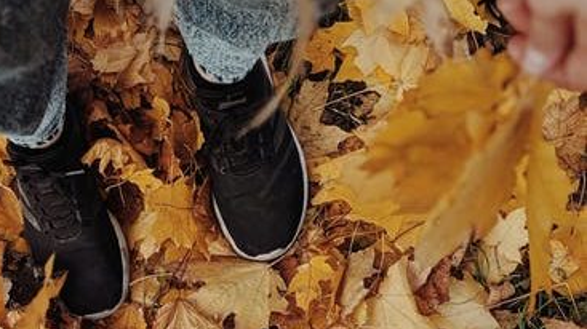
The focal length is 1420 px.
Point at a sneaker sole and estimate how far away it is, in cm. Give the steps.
Pixel: (303, 213)
Endpoints: (256, 261), (266, 59)
Size in pixels = √((266 − 256)² + (261 − 59)²) = 202 px
Real size ≈ 25.4 cm
Depth = focal length × real size / size in pixels = 1420 × 25.4 / 202 = 178.6 cm
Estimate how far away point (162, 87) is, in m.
1.836
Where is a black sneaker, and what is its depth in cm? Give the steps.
Pixel: (72, 222)
Endpoints: (43, 149), (107, 315)
Size in pixels = √((107 − 43)² + (315 − 149)²) = 178 px
Real size ≈ 22.3 cm
Depth = focal length × real size / size in pixels = 1420 × 22.3 / 178 = 177.9 cm
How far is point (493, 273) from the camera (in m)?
1.775
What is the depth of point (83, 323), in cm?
185.2
